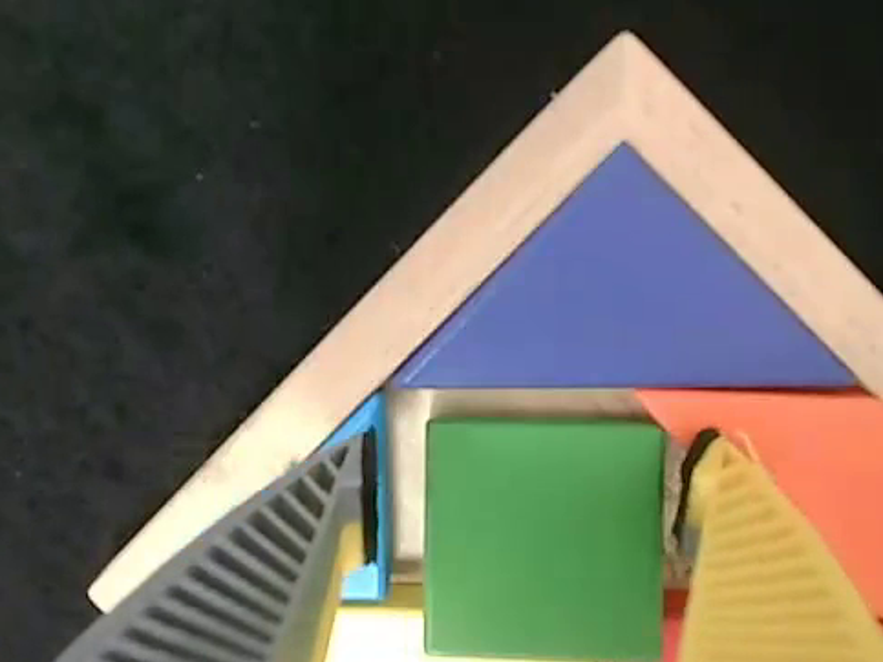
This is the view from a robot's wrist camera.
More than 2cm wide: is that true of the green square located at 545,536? Yes.
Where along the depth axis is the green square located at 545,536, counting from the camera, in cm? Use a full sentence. In this image, the depth of the green square located at 545,536 is roughly 12.8cm.
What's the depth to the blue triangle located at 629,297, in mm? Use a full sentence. The blue triangle located at 629,297 appears at a camera distance of 122mm.
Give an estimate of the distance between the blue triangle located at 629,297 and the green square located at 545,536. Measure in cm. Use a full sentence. Measured point to point, the blue triangle located at 629,297 and the green square located at 545,536 are 3.9cm apart.
